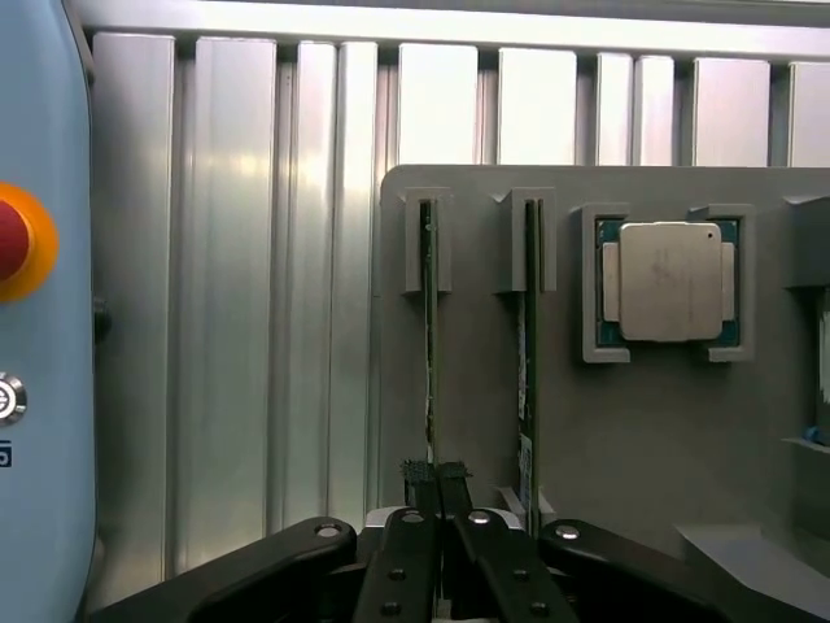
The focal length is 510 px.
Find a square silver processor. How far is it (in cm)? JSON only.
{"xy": [669, 260], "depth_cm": 18.3}
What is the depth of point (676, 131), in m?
0.209
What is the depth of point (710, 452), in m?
0.198
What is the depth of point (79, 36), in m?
0.172
